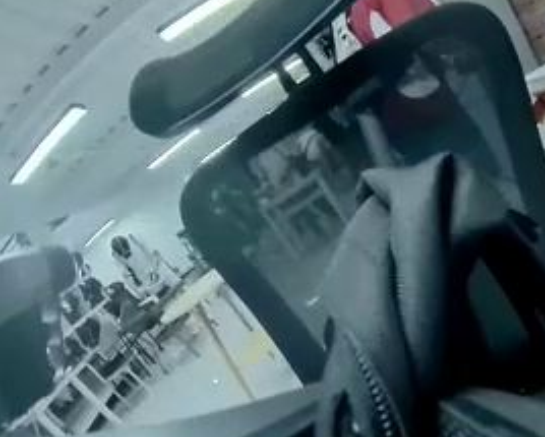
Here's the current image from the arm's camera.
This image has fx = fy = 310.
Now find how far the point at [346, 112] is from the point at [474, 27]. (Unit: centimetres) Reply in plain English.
From the point at [474, 27] to the point at [346, 112] it is 19.2 centimeters.
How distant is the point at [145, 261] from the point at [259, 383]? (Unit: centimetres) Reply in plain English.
Measured point to point, the point at [259, 383] and the point at [145, 261] are 265.4 centimeters apart.
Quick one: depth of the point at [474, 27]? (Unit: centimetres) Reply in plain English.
The z-distance from the camera to the point at [474, 27] is 26.9 centimeters.
